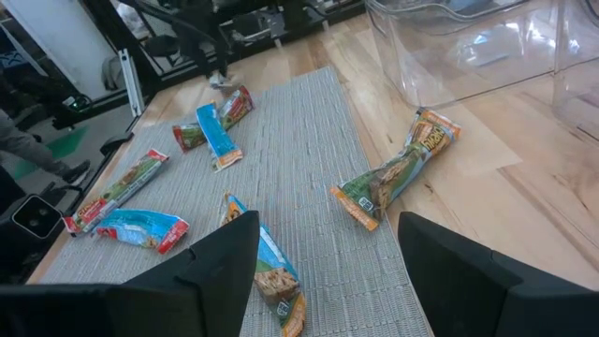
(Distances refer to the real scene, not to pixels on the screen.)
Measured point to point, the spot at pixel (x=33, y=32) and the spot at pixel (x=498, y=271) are 395.8 centimeters apart.
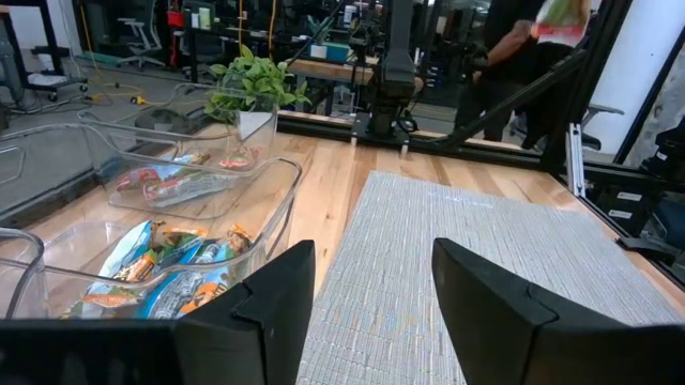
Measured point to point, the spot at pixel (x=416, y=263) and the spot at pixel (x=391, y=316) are 9.0 centimeters apart.
